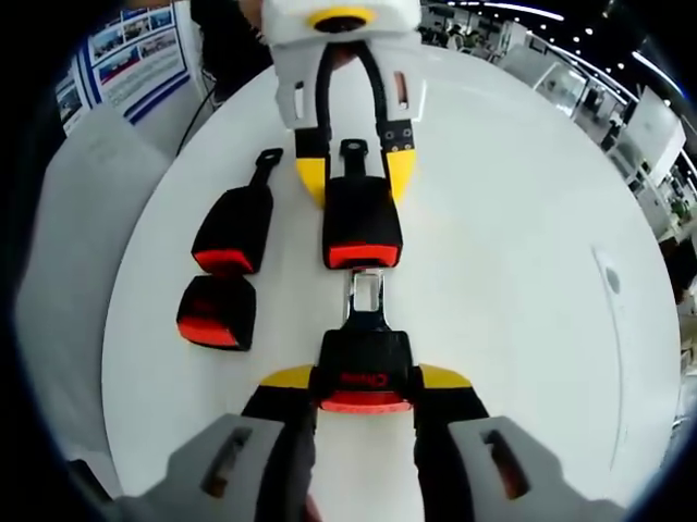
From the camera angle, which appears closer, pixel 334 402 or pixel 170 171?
pixel 334 402

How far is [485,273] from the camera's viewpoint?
158 millimetres

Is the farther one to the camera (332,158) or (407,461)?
(332,158)

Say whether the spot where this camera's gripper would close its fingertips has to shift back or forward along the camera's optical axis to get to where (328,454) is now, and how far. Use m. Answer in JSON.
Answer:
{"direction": "back", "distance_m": 0.022}

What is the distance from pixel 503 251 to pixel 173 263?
0.294 meters

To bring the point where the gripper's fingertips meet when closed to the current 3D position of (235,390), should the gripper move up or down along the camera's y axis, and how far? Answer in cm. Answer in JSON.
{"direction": "down", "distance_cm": 2.0}

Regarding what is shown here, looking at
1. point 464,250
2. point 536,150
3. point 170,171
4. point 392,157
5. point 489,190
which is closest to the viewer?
point 392,157

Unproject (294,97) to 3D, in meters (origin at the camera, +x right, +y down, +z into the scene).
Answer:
(-0.040, -0.109, 0.115)

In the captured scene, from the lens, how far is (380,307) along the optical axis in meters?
0.138

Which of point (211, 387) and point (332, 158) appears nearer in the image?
point (211, 387)

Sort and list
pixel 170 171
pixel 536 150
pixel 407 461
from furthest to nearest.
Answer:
pixel 536 150 > pixel 170 171 > pixel 407 461

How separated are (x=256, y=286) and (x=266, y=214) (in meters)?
0.055

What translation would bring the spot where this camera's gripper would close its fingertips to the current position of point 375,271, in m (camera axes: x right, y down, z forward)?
(0.008, -0.058, 0.028)

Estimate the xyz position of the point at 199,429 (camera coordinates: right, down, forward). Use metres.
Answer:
(-0.111, 0.115, 0.103)

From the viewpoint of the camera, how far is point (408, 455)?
103 mm

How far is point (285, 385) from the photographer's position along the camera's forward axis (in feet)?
0.273

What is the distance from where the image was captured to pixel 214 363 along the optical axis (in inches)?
5.01

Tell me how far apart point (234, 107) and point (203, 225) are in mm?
355

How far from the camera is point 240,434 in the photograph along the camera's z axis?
0.050m

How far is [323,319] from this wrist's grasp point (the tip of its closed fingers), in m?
0.042

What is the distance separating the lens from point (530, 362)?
0.408 ft

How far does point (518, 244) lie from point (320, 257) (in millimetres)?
174

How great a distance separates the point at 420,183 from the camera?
0.662 ft

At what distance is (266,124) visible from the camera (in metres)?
0.268

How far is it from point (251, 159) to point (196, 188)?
2.90 inches

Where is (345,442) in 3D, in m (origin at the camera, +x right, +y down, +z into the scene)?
(-0.007, 0.105, 0.108)

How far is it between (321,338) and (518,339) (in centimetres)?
14.2
